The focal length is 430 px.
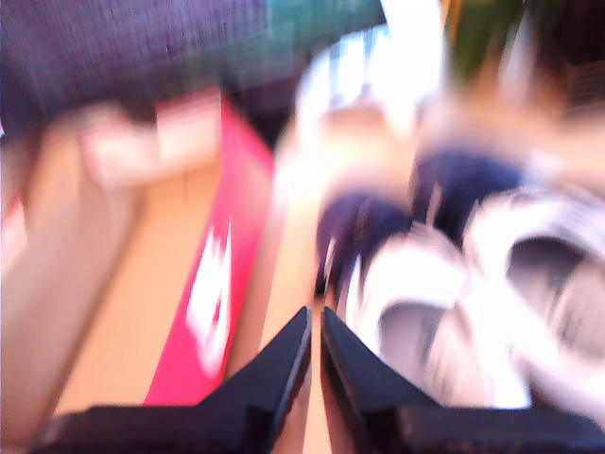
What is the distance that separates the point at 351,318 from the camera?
26.1cm

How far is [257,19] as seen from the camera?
39.5 centimetres

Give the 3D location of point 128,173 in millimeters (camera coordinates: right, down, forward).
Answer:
(-217, -64, 520)

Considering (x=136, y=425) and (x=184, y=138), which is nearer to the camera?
(x=136, y=425)

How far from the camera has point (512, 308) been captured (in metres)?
0.229

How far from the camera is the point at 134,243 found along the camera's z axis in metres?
0.534

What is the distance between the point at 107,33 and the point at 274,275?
12.36 inches

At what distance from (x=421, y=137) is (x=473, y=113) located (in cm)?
5.4

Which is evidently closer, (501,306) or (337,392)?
(337,392)

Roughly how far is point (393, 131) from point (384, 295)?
9.71 inches

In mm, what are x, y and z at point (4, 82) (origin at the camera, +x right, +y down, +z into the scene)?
(-406, -193, 575)

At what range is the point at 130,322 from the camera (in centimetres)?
45.6

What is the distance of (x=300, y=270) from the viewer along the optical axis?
0.398 metres

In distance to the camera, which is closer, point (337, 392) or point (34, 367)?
point (337, 392)

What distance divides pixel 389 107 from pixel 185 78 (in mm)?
229

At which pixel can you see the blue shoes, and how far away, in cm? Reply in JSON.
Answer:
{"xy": [454, 275], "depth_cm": 24.5}

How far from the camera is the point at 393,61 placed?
46.0 centimetres

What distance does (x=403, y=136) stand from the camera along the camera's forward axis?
44.9 centimetres
